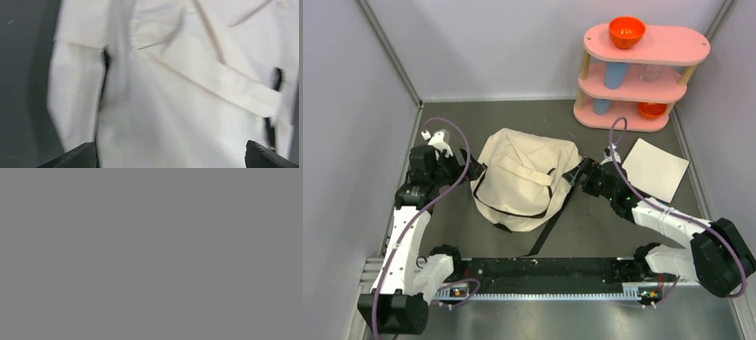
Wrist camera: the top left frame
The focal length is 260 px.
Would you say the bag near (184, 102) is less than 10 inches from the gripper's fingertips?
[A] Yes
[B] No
A
